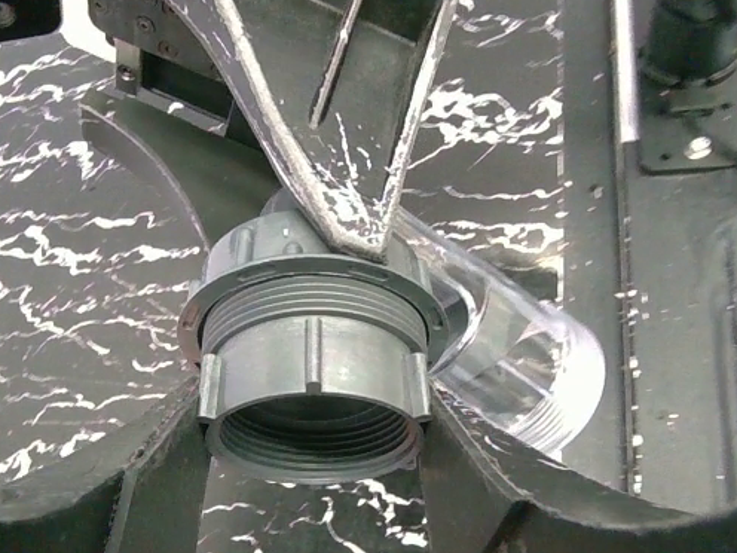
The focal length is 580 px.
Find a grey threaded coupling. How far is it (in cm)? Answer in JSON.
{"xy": [314, 342], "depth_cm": 11.8}
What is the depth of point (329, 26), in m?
0.151
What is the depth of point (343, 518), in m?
0.394
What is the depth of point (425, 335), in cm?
14.0
